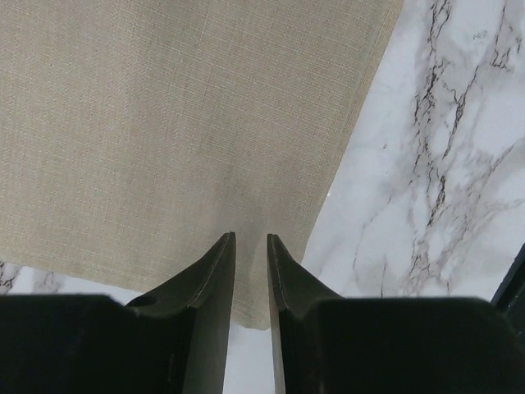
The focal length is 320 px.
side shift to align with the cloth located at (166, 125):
Left 42 mm
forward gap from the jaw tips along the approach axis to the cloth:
48 mm
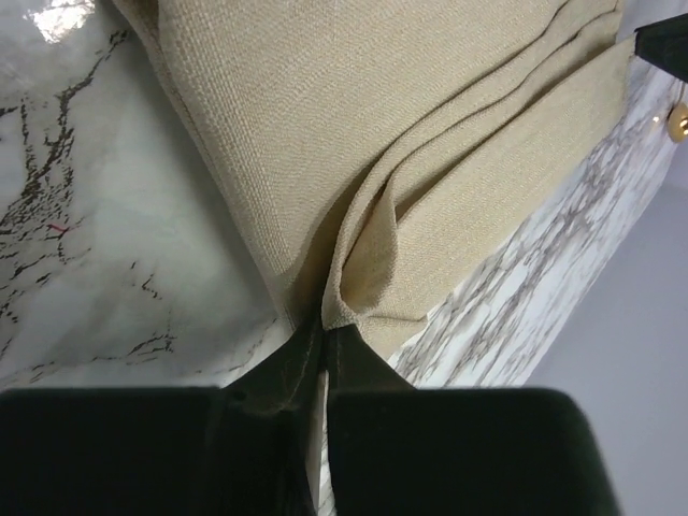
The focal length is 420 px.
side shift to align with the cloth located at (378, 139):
Right 17 mm
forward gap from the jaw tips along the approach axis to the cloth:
37 mm
